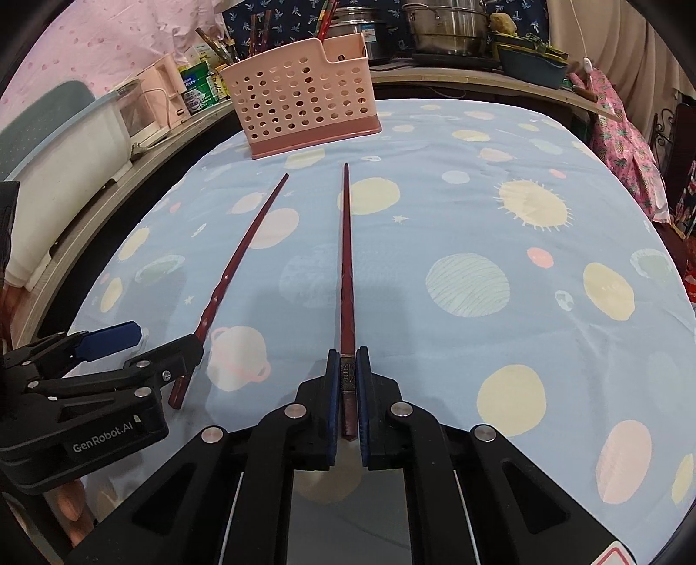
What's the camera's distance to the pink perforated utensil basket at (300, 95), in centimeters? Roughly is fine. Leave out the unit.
26
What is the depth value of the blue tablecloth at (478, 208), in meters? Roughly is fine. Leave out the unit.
0.18
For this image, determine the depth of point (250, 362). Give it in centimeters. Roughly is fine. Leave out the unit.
14
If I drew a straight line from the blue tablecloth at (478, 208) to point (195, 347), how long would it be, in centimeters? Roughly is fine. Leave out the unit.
21
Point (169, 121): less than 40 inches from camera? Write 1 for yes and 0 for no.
1
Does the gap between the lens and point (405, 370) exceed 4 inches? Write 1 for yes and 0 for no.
1
